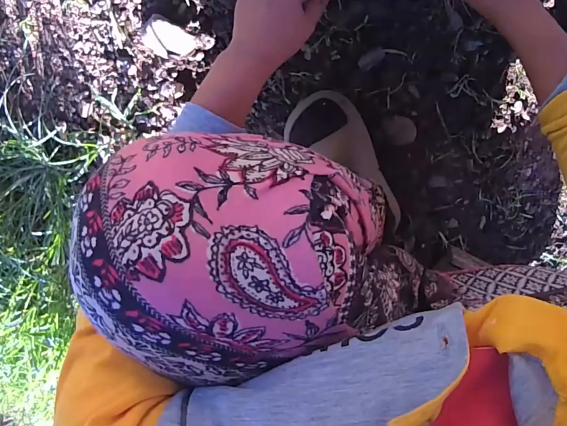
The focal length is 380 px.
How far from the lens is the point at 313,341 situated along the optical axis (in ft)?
0.64

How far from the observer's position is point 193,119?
1.086ft

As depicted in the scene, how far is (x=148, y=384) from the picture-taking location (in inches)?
7.47

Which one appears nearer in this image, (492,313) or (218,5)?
(492,313)

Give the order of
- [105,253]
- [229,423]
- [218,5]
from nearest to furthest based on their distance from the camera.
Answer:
[105,253] → [229,423] → [218,5]

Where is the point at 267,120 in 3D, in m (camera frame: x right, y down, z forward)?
(-0.022, -0.125, 0.512)

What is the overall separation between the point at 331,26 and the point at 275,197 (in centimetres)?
32.2

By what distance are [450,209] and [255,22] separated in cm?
42.7

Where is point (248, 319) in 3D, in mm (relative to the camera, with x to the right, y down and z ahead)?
(-16, 47, 167)

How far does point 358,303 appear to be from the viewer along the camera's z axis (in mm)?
206

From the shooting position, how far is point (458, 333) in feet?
0.56

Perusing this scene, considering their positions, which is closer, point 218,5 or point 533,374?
point 533,374

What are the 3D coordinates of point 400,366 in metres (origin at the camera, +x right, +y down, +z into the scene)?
(0.054, 0.074, 0.166)

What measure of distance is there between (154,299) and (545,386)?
0.18 meters

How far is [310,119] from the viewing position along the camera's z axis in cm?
47.1

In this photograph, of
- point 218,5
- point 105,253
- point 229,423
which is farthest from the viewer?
point 218,5

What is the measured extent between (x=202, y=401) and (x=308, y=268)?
3.68 inches

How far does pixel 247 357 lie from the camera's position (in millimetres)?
180

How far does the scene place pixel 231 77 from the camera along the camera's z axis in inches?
12.89

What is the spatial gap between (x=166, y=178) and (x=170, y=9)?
1.250 ft

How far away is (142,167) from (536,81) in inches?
12.55

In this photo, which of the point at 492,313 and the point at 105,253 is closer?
the point at 105,253

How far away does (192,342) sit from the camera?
0.16m
